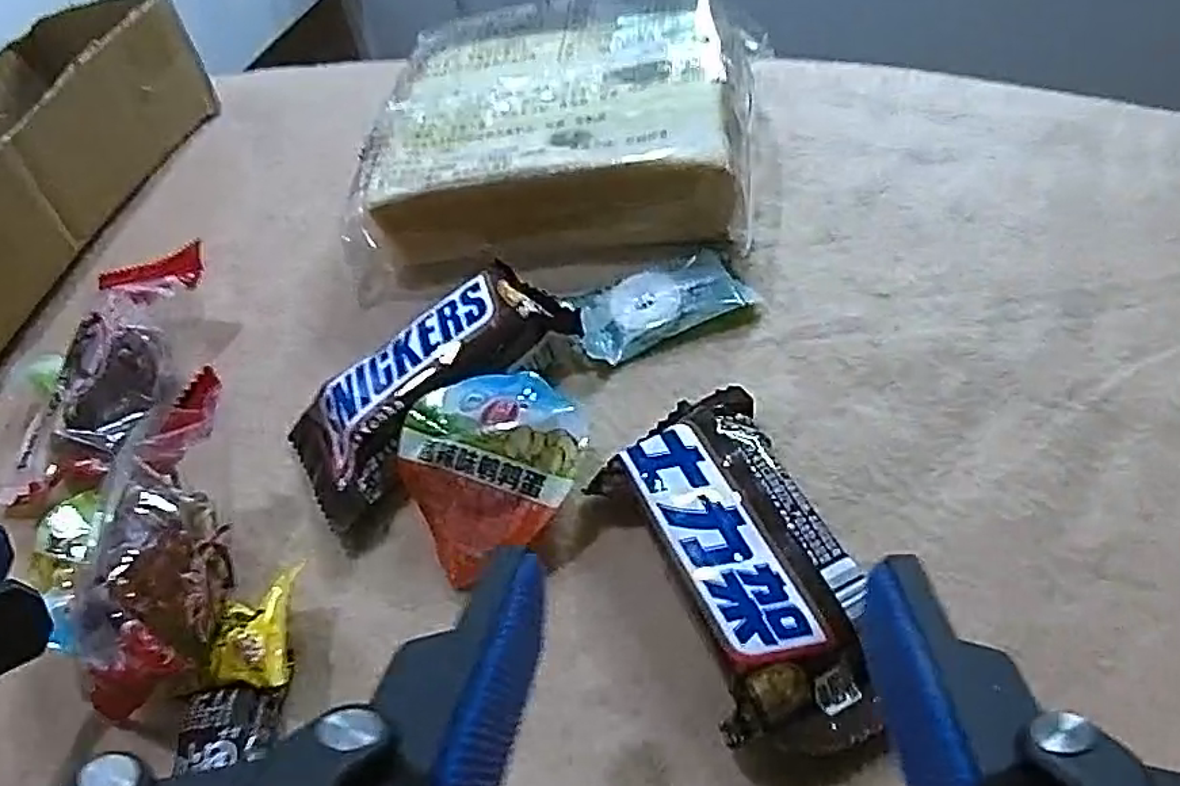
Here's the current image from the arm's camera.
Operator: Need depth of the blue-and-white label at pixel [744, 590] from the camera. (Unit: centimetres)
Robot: Around 14.4 cm
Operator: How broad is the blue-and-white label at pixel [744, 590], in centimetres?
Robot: Around 1.6 cm
